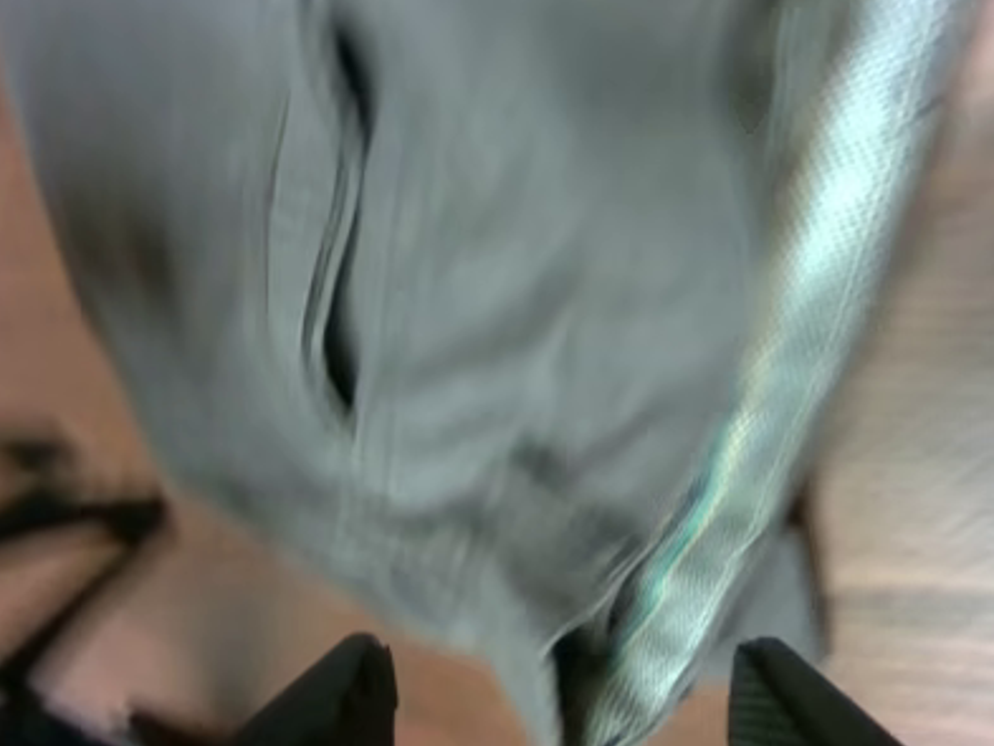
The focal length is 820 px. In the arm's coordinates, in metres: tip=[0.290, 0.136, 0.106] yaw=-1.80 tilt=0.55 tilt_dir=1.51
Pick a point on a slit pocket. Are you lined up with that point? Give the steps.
Slit pocket: pixel (337, 256)
Going straight down, the gripper lands at: (833, 317)
Error right in the image ≈ -0.153 m
Error up in the image ≈ -0.017 m (as if seen from straight overhead; perspective puts the point's pixel above the landing spot)
Image right, in the arm's axes = (cos(yaw), sin(yaw)) = (cos(-1.80), sin(-1.80)) = (-0.227, -0.974)
Image up, in the arm's axes = (-sin(yaw), cos(yaw)) = (0.974, -0.227)
Move = error right × image right + error up × image up = -0.153 × (-0.227, -0.974) + (-0.017) × (0.974, -0.227) = (0.018, 0.153) m
Goal = tip + move = (0.290, 0.136) + (0.018, 0.153) = (0.308, 0.289) m
Length of the move = √(0.018² + 0.153²) = 0.154 m
Lined up (within 0.02 m)? 0.154 ≥ 0.02, so no
